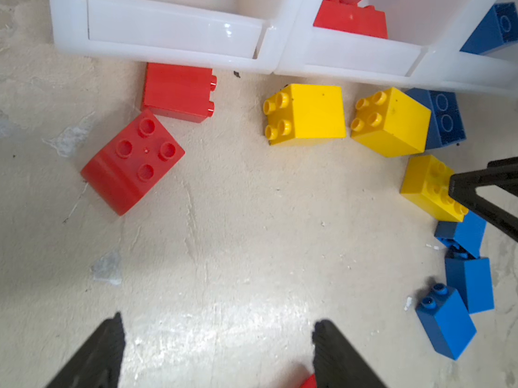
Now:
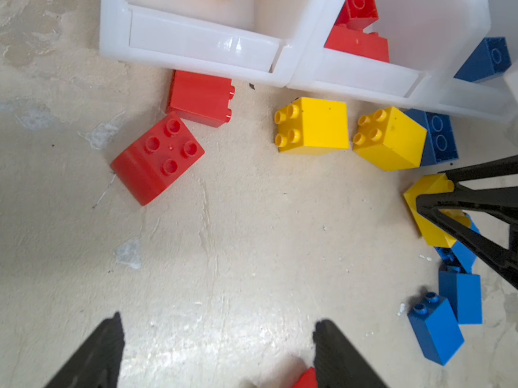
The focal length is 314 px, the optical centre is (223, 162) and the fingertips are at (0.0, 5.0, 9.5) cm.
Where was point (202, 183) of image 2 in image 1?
[186, 185]
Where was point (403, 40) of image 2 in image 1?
[403, 12]
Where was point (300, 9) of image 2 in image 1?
out of view
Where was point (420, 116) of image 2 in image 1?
[423, 96]
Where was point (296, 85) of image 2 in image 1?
[285, 71]
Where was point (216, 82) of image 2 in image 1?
[194, 73]
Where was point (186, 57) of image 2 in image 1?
[156, 47]
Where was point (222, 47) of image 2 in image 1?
[196, 33]
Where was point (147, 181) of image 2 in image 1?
[123, 189]
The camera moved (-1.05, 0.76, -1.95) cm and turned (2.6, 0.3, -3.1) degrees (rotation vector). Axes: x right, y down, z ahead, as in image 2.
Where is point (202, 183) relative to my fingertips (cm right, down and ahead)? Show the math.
Same point in image 1: (186, 185)
Lens distortion: small
Corrected for the turn = (186, 185) rotated by (-2.6, -0.3, 3.1) degrees = (183, 197)
Shift in x = 183 − 202 = -19 px
Pixels from centre = 183 − 223 = -40 px
Depth = (focal length × move right − pixels from centre × move ahead) ÷ shift = (314 × (-1.05) − (-40) × (-1.95)) ÷ (-19) = (-329.7 − 78) ÷ (-19) = -407.7 ÷ (-19) = 21.5 cm
Right of the camera = (x − centre x) × depth ÷ focal length = (202 − 223) × 21.5 ÷ 314 = -1.4 cm
Down from the camera = (y − centre y) × depth ÷ focal length = (183 − 162) × 21.5 ÷ 314 = 1.4 cm
Offset = (right, down, depth) − fingertips = (-1.4, 1.4, 21.5) − (0.0, 5.0, 9.5) = (-1.4, -3.6, 12.0) cm
Would the fingertips close on that exact spot? no
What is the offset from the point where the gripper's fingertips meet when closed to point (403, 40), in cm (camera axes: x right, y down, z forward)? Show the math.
Same point in image 1: (403, 12)
Lens distortion: small
Corrected for the turn = (403, 12) rotated by (-2.6, -0.3, 3.1) degrees = (405, 39)
Shift in x = 405 − 403 = 2 px, too small to triangulate
Depth by eye ≈ 25.4 cm
Right of the camera ≈ 14.7 cm
Down from the camera ≈ -9.3 cm
Offset = (right, down, depth) − fingertips = (14.7, -9.3, 25.4) − (0.0, 5.0, 9.5) = (14.7, -14.3, 15.9) cm
Would the fingertips close on that exact spot? no
